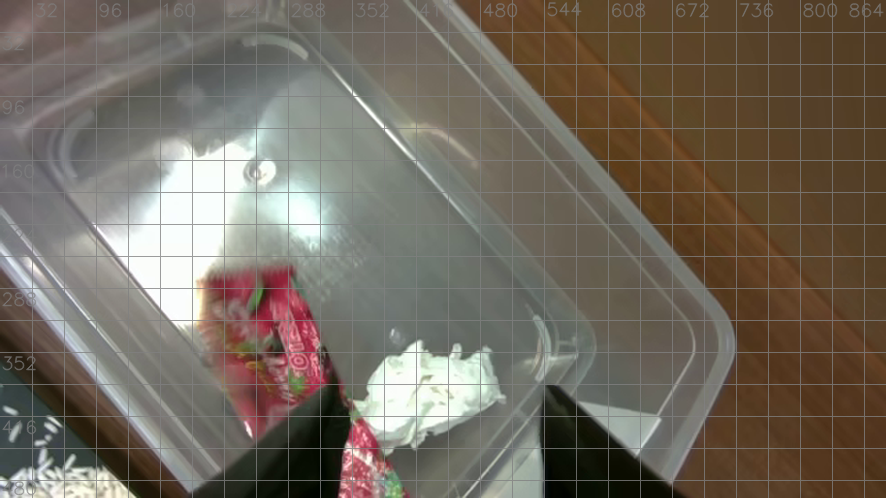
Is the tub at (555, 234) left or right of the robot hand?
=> right
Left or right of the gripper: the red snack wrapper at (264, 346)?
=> left
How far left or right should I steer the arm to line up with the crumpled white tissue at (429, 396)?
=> 0.2 inches left
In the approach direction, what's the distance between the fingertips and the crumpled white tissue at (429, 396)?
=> 3.4 inches
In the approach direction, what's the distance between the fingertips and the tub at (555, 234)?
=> 5.9 inches
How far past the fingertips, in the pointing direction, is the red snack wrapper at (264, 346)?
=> 3.6 inches
